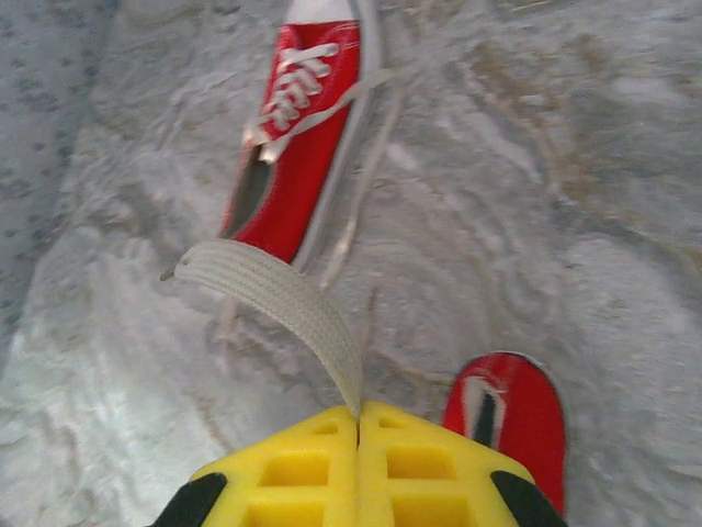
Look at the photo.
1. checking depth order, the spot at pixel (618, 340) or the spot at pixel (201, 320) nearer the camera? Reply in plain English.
That's the spot at pixel (618, 340).
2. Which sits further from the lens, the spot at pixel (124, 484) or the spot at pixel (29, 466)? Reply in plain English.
It's the spot at pixel (29, 466).
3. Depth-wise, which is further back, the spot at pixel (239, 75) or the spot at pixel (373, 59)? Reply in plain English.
Probably the spot at pixel (239, 75).
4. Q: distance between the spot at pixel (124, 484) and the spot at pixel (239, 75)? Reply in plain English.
About 399 mm.
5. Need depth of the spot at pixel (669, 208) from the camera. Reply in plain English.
Depth: 237 mm.
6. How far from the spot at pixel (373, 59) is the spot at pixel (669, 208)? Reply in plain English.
218 mm
